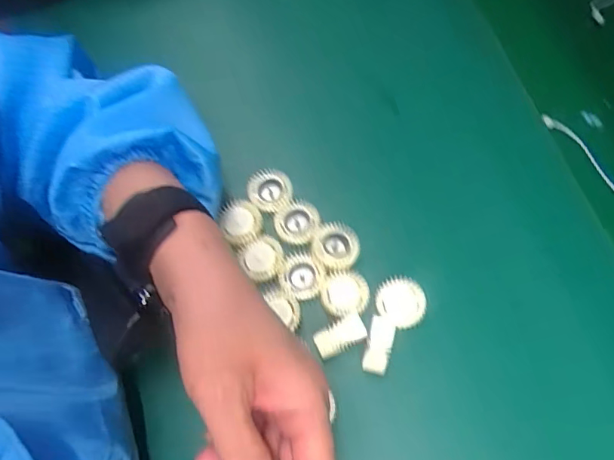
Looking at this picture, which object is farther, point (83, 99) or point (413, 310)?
point (413, 310)

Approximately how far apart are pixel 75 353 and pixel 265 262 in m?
0.13

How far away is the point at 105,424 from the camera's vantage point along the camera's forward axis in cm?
24.0

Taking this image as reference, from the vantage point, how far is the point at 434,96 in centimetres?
78.8

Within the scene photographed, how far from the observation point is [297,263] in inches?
12.93

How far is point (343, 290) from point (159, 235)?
0.419 feet

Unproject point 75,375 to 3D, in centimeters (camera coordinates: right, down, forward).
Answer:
(-11.8, 7.4, 24.5)

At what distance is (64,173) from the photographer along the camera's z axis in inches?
10.52

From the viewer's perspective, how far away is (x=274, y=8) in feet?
2.01

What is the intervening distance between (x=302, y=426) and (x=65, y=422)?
10.7 centimetres

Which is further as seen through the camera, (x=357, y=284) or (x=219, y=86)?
(x=219, y=86)

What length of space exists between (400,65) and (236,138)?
295mm

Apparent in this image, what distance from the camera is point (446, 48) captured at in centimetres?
72.4

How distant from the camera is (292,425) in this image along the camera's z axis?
218 mm

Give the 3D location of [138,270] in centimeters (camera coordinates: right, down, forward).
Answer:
(-9.2, 2.2, 26.2)

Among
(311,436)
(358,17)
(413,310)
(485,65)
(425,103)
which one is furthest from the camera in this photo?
(425,103)

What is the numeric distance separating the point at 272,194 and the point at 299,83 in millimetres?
443

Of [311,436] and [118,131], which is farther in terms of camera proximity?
[118,131]

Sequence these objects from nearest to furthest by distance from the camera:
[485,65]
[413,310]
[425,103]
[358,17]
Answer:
1. [413,310]
2. [358,17]
3. [485,65]
4. [425,103]

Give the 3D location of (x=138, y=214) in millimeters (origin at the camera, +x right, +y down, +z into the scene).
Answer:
(-91, -8, 258)

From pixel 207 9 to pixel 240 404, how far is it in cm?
50.8

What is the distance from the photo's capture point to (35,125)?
0.27 meters

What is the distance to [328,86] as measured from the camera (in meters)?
0.77
